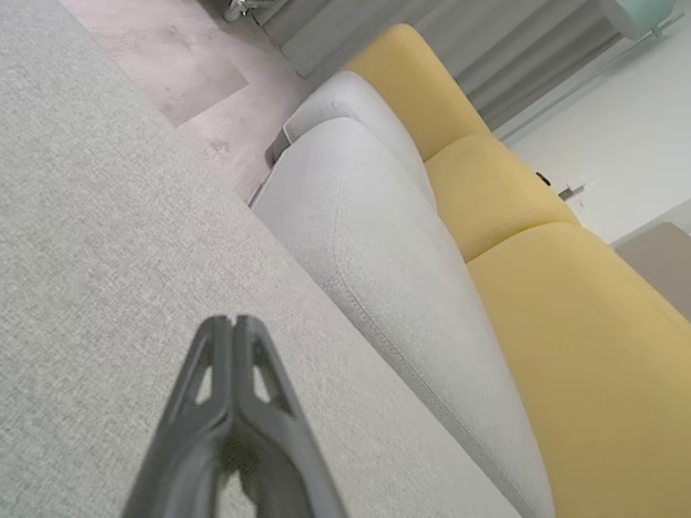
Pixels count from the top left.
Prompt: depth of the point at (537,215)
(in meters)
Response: 1.791 meters.

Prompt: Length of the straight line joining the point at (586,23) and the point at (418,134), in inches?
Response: About 55.8 inches apart.

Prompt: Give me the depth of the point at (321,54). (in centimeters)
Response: Maybe 349.3 centimeters.

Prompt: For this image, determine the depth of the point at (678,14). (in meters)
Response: Approximately 3.281 meters.

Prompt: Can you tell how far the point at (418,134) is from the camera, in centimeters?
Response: 283.9 centimeters, roughly.

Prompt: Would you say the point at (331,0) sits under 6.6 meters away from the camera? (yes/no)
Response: Yes.

